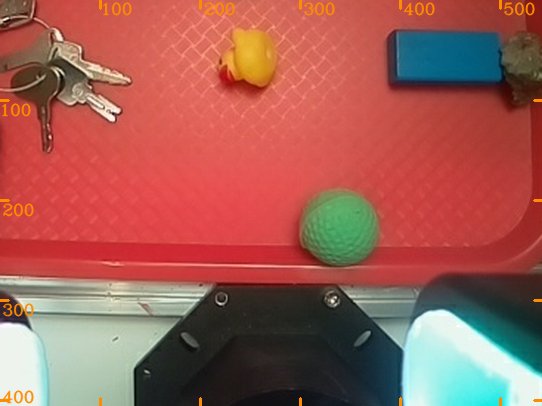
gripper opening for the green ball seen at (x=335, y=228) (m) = 0.04
